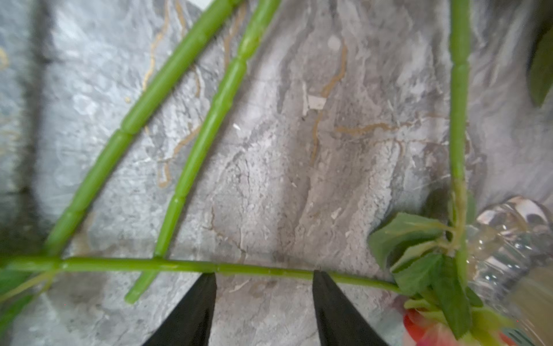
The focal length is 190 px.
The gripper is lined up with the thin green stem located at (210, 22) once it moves 0.7 in to the left and 3.9 in up.
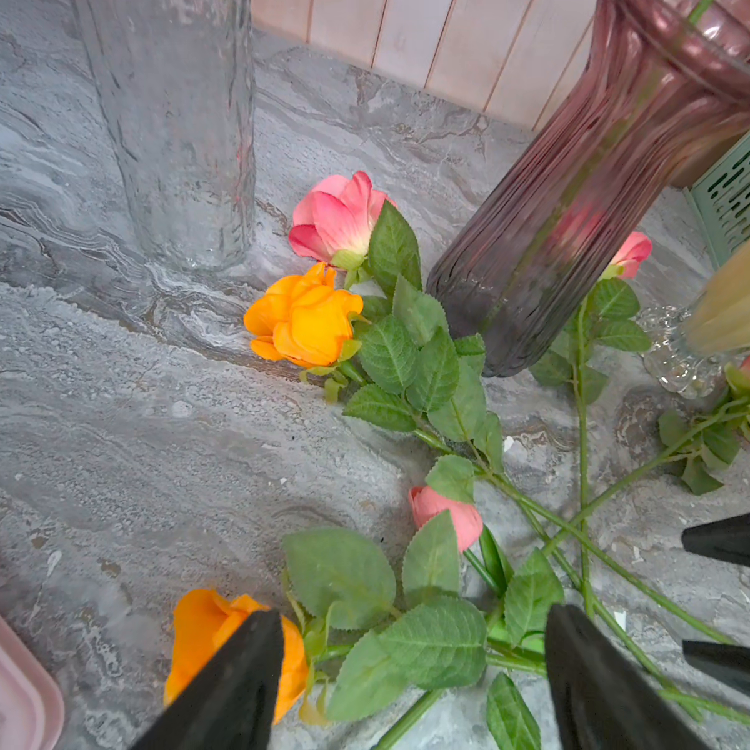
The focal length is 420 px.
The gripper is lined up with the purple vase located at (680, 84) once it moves 3.8 in to the right and 4.3 in up.
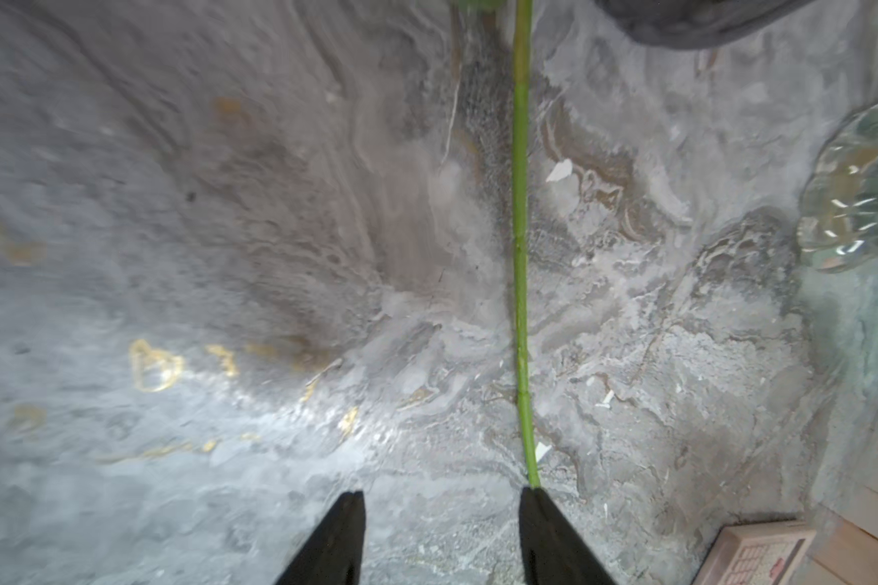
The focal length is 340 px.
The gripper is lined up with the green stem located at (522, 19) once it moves 1.1 in to the right and 4.7 in up.
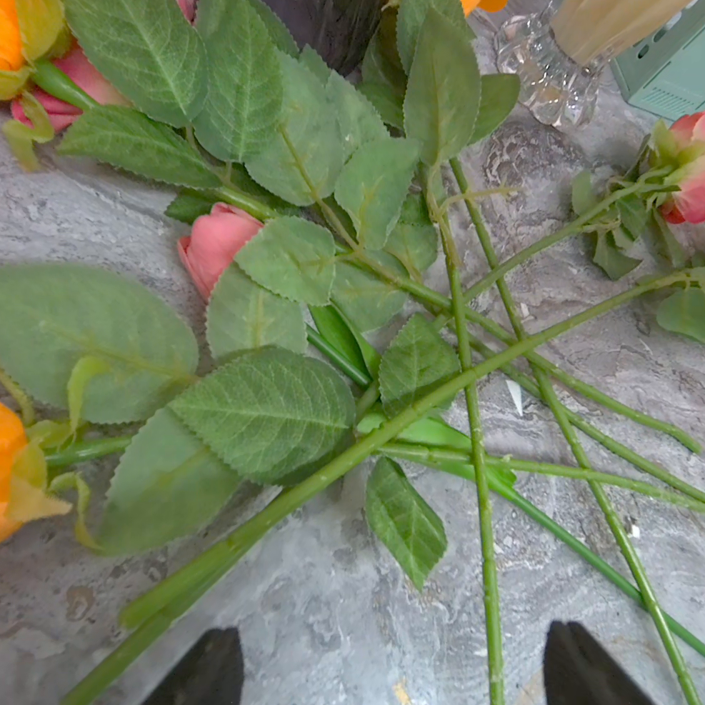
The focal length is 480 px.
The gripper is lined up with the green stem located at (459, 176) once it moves 1.4 in to the right and 2.3 in up.
